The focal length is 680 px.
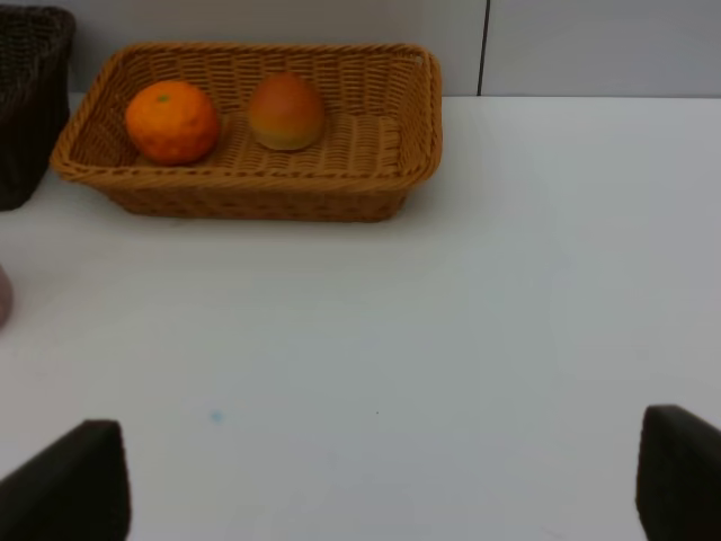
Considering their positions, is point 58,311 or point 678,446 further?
point 58,311

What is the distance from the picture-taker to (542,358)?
0.457 m

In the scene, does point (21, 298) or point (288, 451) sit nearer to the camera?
point (288, 451)

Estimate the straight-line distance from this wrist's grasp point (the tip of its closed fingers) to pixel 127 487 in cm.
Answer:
4.4

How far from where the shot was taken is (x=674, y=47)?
2.047 ft

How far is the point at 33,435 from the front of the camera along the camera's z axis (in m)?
0.430

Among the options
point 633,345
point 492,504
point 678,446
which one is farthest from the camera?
point 633,345

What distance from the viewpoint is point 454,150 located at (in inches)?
24.12

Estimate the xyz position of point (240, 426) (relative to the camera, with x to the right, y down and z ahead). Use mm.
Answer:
(-77, 96, 429)

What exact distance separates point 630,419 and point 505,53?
36.3 cm

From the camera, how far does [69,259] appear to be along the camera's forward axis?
1.754 ft

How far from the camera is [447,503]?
0.392 m

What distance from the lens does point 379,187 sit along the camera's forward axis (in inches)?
19.24

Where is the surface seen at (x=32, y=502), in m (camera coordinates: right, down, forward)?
(-0.043, 0.030, 0.090)

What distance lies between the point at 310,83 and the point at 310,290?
224mm

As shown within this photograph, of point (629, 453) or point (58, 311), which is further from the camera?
point (58, 311)

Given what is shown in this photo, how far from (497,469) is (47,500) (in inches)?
13.57

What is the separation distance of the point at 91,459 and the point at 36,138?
0.537 meters

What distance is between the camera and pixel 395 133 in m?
0.619

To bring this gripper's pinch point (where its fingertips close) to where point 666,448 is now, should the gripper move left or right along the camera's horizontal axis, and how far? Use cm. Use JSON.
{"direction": "right", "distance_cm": 4.5}

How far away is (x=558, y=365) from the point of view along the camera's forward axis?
0.453 metres

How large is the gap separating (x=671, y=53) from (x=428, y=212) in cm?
28.0

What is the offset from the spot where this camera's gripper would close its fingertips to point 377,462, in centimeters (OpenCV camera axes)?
(0.6, 8.4, 29.0)

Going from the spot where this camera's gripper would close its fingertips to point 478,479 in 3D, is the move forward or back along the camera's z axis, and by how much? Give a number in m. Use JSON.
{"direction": "forward", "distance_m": 0.281}

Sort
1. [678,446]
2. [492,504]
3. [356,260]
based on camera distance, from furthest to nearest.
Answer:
[356,260]
[492,504]
[678,446]

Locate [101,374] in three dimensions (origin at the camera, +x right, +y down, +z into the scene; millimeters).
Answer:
(-174, 68, 460)

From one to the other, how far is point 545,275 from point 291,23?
32.7 centimetres
